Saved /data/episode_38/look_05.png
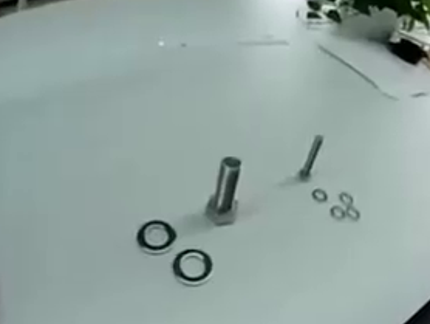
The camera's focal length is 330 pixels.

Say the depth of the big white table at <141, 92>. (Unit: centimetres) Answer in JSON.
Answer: {"estimate_cm": 47.3}
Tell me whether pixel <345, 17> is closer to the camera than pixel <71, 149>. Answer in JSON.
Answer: {"estimate": false}
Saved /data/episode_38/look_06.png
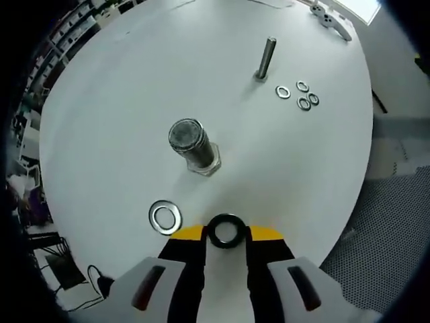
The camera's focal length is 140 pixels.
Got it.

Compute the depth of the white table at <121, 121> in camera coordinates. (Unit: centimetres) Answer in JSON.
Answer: {"estimate_cm": 13.9}
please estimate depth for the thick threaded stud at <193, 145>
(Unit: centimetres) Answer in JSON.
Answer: {"estimate_cm": 6.6}
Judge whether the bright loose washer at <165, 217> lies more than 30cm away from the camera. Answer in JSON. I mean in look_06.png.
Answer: {"estimate": false}
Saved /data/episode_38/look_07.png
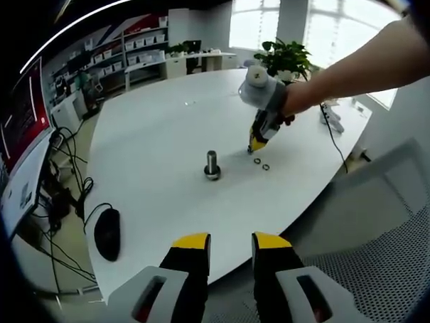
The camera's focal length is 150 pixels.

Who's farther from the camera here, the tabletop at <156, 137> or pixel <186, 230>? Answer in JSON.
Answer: {"estimate": "tabletop at <156, 137>"}
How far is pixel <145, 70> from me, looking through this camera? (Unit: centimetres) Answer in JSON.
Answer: {"estimate_cm": 397.6}
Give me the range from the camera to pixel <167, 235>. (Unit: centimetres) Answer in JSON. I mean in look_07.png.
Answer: {"estimate_cm": 24.4}
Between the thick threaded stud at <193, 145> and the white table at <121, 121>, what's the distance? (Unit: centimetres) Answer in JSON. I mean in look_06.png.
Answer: {"estimate_cm": 14.3}
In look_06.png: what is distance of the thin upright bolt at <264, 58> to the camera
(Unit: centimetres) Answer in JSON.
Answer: {"estimate_cm": 11.1}
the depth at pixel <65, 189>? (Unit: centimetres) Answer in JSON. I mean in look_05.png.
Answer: {"estimate_cm": 32.0}
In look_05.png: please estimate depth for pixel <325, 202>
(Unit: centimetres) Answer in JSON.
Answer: {"estimate_cm": 35.1}
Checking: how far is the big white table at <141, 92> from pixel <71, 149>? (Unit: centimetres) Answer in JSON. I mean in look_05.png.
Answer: {"estimate_cm": 15.0}
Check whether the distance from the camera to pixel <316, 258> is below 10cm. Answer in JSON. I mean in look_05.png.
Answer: {"estimate": false}
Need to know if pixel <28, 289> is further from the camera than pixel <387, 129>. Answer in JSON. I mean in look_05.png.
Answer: {"estimate": false}
